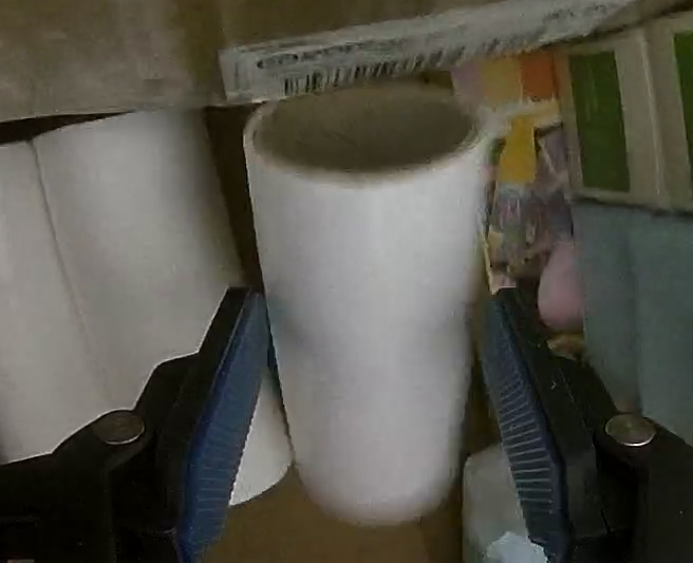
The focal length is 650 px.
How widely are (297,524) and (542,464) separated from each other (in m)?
0.14

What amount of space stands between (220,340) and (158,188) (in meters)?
0.05

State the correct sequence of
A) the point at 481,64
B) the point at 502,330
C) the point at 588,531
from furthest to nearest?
the point at 481,64, the point at 502,330, the point at 588,531

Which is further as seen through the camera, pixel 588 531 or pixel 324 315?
pixel 324 315

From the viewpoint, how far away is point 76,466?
0.253 feet

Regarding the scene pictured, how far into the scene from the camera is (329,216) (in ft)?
0.35

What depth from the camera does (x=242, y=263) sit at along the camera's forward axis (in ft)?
0.53

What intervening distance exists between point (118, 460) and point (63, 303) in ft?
0.26

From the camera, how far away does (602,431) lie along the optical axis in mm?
82

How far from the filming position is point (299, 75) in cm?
11.4

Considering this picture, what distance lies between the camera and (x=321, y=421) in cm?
12.8

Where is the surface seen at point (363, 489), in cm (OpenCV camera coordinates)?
(0.3, 4.4, 13.2)

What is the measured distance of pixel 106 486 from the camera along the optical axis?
0.242ft

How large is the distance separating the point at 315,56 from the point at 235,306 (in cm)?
4.6

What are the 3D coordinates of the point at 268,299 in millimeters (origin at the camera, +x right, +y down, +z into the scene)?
(-15, 4, 127)

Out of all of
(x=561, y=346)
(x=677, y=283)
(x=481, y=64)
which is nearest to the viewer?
(x=677, y=283)

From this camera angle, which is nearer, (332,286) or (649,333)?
(332,286)

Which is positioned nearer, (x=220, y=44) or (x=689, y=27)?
(x=220, y=44)

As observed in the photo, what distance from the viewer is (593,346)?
0.605 feet

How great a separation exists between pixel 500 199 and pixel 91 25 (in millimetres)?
137

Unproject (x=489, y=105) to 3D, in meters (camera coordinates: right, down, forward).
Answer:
(0.041, -0.050, 0.176)

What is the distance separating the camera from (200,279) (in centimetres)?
15.1

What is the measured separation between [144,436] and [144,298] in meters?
0.07
